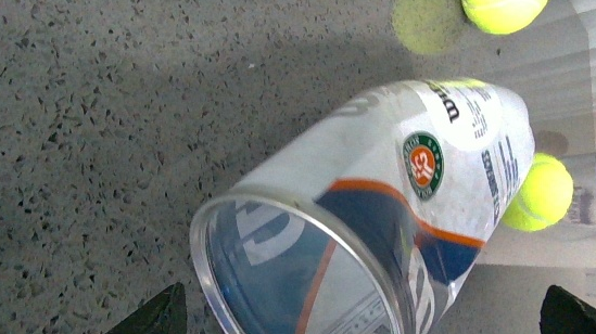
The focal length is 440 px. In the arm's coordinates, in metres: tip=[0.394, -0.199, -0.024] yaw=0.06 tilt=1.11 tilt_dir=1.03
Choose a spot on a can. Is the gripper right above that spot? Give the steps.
Can: at (442, 162)
Going straight down, the gripper lands at: (189, 313)
Gap right in the picture: about 0.057 m
Gap up in the picture: about 0.057 m
Picture right, in the arm's axes = (cos(yaw), sin(yaw)) = (cos(0.06), sin(0.06)) = (0.998, 0.060)
Picture up, in the arm's axes = (-sin(yaw), cos(yaw)) = (-0.060, 0.998)
Move = gap right * picture right + gap up * picture up = 0.057 * (0.998, 0.060) + 0.057 * (-0.060, 0.998) = (0.053, 0.060) m
Goal = tip + move = (0.394, -0.199) + (0.053, 0.060) = (0.447, -0.139) m
Distance to move = sqrt(0.053^2 + 0.060^2) = 0.080 m
Lined up (within 0.02 m)? 0.080 >= 0.02, so no
